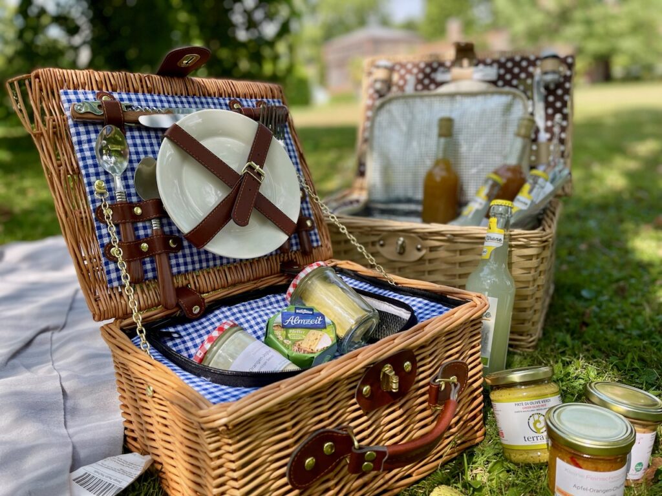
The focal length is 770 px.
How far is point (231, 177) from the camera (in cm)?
99.5
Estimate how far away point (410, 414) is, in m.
0.896
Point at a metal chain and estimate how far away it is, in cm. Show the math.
Position in the image: (121, 265)
Edges: (98, 181), (149, 357)
Size in the image = √((149 − 98)² + (357 − 181)²) = 183 px
Physical size ≈ 21.8 cm
Depth = focal length × physical size ÷ size in the image = 770 × 21.8 ÷ 183 = 91.7 cm
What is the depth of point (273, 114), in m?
1.094
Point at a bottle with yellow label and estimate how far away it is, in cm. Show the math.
Position in the image: (495, 287)
Edges: (492, 372), (498, 199)
Size in the image = √((498 − 492)² + (372 − 199)²) = 173 px
Physical size ≈ 23.6 cm
Depth = focal length × physical size ÷ size in the image = 770 × 23.6 ÷ 173 = 105.0 cm
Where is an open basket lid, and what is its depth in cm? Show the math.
Position in the image: (81, 176)
Edges: (6, 84), (279, 272)
Size in the image = √((279 − 6)² + (272 − 84)²) = 331 px
Physical size ≈ 40.2 cm
Depth = focal length × physical size ÷ size in the image = 770 × 40.2 ÷ 331 = 93.5 cm
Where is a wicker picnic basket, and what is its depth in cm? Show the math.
Position in the image: (451, 241)
Edges: (409, 58), (515, 349)
Size in the image = √((515 − 409)² + (349 − 58)²) = 310 px
Physical size ≈ 49.3 cm
Depth = focal length × physical size ÷ size in the image = 770 × 49.3 ÷ 310 = 122.5 cm
